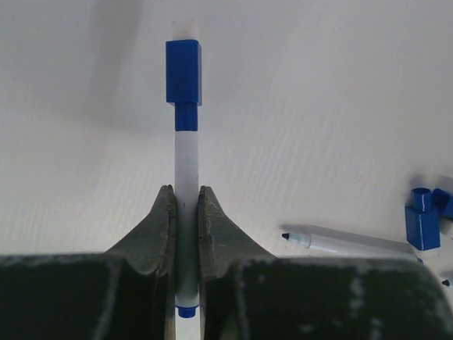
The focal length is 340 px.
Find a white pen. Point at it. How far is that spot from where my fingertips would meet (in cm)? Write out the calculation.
Where the fingertips would meet: pixel (189, 193), depth ≈ 14.9 cm
White pen: pixel (344, 244), depth ≈ 19.4 cm
Forward = object depth − fingertip depth = 19.4 − 14.9 = 4.5 cm
Right of the fingertips ≈ 8.9 cm
Down from the fingertips ≈ 3.5 cm
Distance = √(forward² + right² + down²) = √(4.5² + 8.9² + 3.5²) = 10.6 cm
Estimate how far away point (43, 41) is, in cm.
16.3
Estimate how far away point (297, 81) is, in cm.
17.2
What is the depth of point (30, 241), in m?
0.192
